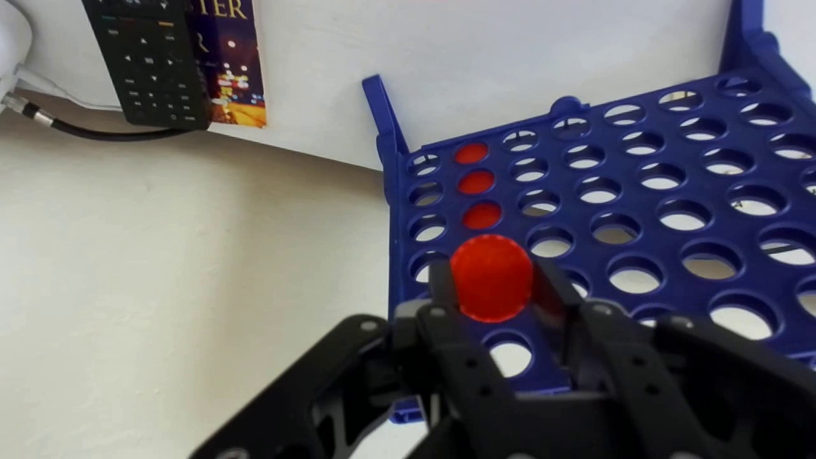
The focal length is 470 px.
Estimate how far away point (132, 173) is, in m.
0.379
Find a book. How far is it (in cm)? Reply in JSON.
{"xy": [232, 39], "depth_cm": 29.8}
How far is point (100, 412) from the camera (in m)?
0.280
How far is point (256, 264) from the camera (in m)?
0.376
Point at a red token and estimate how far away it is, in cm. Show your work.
Position in the image: (490, 277)
Endpoints: (484, 235), (503, 321)
Span in pixels = sqrt((503 - 484)^2 + (321 - 235)^2) = 88 px
Physical span ≈ 3.0 cm
Depth = focal length * physical span / span in pixels = 470 * 3.0 / 88 = 16.0 cm
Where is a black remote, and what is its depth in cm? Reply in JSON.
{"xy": [143, 64], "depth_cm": 28.1}
